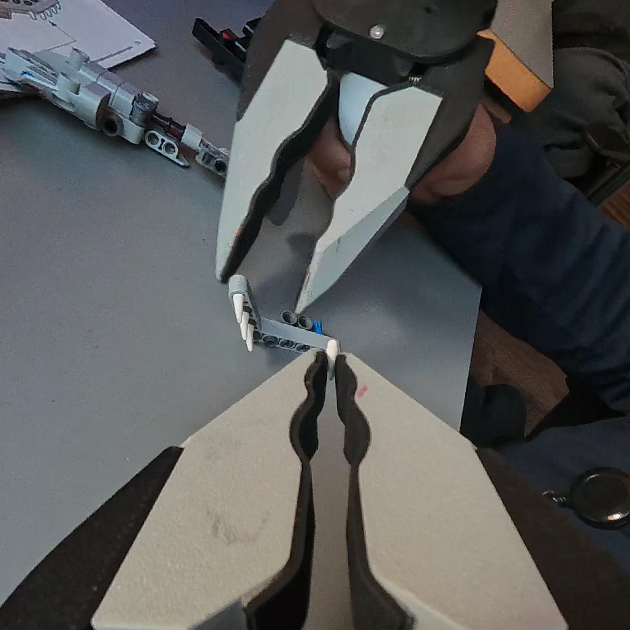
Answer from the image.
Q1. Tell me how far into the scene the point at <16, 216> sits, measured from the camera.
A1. approx. 190 mm

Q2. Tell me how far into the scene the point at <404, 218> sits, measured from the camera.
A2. approx. 359 mm

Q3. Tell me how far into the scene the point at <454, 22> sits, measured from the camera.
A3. approx. 219 mm

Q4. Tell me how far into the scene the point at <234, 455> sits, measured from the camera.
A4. approx. 91 mm

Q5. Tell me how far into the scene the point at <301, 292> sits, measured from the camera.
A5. approx. 201 mm

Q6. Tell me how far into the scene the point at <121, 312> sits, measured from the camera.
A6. approx. 187 mm

